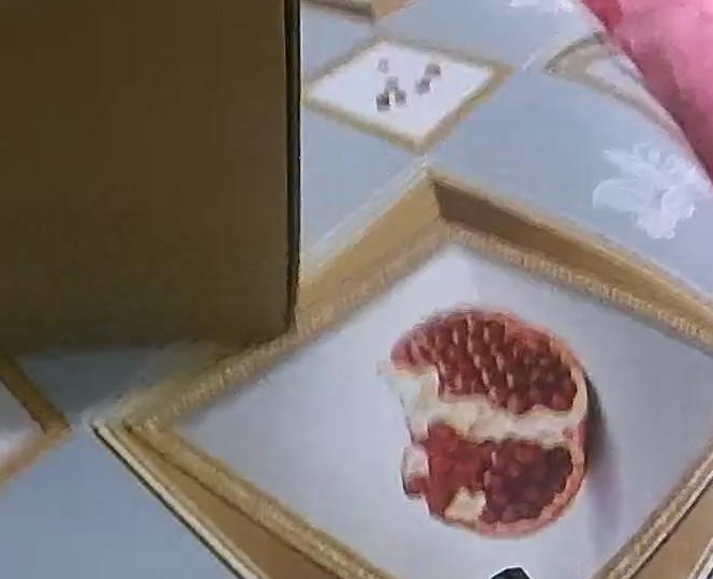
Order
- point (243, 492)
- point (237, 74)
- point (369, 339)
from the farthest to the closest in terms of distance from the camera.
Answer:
1. point (369, 339)
2. point (243, 492)
3. point (237, 74)

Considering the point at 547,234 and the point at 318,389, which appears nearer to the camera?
the point at 318,389

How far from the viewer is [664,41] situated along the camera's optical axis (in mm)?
298

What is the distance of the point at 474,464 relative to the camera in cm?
14.5

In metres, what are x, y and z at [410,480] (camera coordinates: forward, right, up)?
(0.143, 0.013, -0.042)

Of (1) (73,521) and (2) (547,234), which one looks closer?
(1) (73,521)

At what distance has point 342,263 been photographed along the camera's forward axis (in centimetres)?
18.8

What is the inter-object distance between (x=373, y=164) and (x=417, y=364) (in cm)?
8.1

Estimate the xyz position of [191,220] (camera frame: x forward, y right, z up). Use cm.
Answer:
(13.5, -3.4, 1.5)

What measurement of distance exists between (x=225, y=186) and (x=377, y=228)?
0.074 metres

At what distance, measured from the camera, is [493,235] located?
0.192 meters

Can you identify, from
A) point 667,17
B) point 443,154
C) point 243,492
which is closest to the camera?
point 243,492

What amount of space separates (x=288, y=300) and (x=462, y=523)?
6.7cm

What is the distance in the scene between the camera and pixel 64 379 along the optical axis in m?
0.156

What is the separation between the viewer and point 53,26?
0.313 ft

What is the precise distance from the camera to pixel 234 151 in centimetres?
12.5

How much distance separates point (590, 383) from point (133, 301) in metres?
0.114

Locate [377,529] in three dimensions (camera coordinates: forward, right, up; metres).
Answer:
(0.135, 0.006, -0.051)

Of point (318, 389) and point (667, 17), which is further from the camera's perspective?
point (667, 17)

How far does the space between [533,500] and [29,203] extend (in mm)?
125

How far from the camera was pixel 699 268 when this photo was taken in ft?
0.598

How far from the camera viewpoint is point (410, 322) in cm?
17.3

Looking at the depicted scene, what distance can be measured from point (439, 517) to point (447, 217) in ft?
0.310
